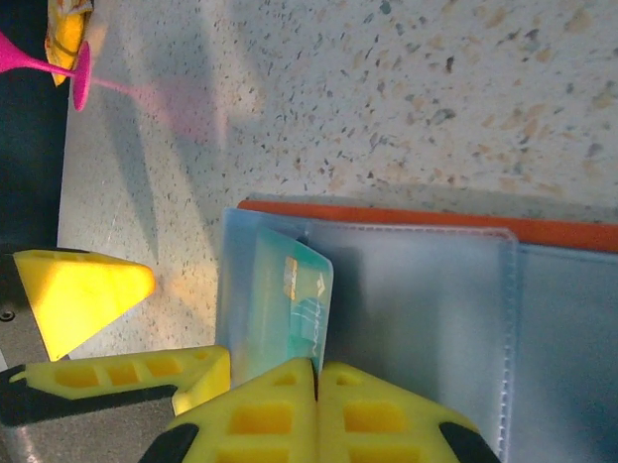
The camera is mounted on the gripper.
<question>Depth reading at the surface at (81, 283), in centimetres? Answer in a sentence.</question>
<answer>Its depth is about 19.3 centimeters.</answer>
<question>camera to the surface at (112, 439) distance pls
Measure in centimetres. Tell me briefly.</question>
<answer>Approximately 9.3 centimeters.</answer>
<question>Compare the depth of the surface at (120, 201) and the surface at (497, 231). Which is farther? Answer in a sentence.</question>
<answer>The surface at (120, 201) lies farther out.</answer>
